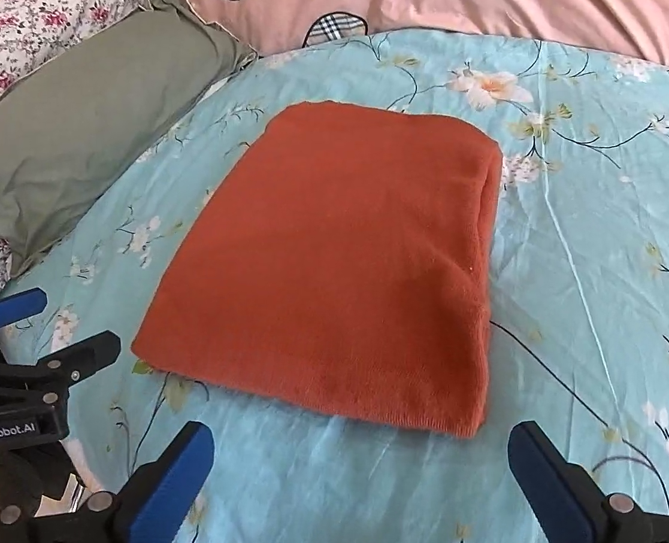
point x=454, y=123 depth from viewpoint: 306 mm
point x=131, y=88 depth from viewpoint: 522 mm
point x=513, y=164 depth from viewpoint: 312 mm
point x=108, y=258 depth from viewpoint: 386 mm
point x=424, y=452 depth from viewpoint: 163 mm
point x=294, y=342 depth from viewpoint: 203 mm
